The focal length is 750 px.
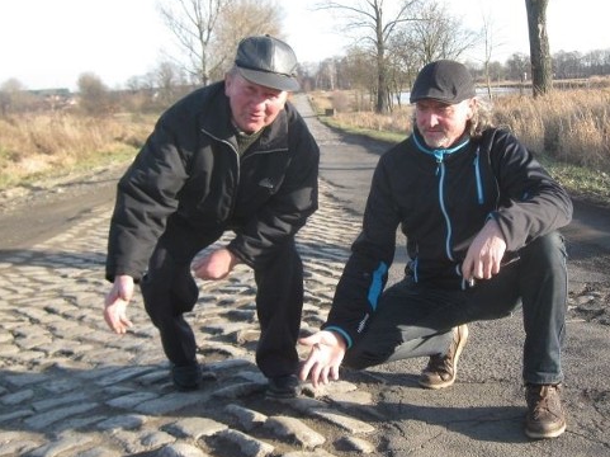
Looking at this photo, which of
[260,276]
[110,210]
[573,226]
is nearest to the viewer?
[260,276]

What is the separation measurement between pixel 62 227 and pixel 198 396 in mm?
7681

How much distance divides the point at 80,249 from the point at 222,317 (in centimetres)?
427

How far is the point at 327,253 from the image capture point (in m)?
7.58

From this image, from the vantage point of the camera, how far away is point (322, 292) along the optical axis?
5887 millimetres

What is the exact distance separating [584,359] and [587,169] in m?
8.08

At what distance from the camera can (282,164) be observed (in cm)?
358

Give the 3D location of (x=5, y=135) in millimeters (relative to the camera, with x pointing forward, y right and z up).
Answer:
(24367, -9616, 3003)

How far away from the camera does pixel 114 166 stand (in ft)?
75.8

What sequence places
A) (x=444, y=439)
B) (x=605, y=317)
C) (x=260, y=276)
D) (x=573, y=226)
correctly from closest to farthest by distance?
(x=444, y=439)
(x=260, y=276)
(x=605, y=317)
(x=573, y=226)

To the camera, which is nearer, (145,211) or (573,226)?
(145,211)

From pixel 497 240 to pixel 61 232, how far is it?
856cm

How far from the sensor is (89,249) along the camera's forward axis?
29.7 feet

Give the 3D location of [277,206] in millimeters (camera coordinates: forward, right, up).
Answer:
(3600, -134, 107)

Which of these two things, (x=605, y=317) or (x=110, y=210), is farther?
(x=110, y=210)

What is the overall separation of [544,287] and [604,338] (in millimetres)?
1460

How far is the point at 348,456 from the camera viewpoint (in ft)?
10.0

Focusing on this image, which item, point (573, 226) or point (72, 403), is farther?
point (573, 226)

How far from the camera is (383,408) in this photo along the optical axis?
352 cm

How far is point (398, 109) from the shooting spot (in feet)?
140

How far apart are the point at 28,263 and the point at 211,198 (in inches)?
213

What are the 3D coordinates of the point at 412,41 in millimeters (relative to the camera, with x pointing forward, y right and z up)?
(37685, 5501, 9548)

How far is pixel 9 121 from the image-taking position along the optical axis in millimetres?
26959
